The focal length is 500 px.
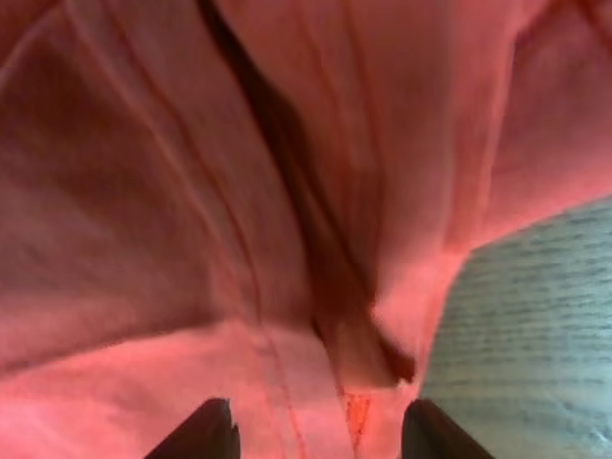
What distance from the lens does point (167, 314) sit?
138 mm

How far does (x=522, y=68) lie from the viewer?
96 millimetres

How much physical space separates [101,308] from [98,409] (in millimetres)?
43

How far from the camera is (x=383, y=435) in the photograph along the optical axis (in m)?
0.134

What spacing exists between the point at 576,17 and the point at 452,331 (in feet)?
0.240

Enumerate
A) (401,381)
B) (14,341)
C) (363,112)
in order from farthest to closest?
(14,341) → (401,381) → (363,112)

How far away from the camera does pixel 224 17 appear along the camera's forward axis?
4.14 inches

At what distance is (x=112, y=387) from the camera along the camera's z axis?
158 millimetres

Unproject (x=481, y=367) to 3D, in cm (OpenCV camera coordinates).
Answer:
(4.5, 3.5, 12.4)

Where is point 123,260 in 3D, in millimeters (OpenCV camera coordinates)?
(-50, 9, 137)

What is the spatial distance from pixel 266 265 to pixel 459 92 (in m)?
0.059

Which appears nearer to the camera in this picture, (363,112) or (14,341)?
(363,112)

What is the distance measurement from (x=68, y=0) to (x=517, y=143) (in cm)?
10.3

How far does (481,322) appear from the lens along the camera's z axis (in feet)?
0.392

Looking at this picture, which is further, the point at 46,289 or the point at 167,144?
the point at 46,289

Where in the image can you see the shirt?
[289, 260]

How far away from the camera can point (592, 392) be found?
4.63 inches

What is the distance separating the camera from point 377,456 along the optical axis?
13.8 centimetres
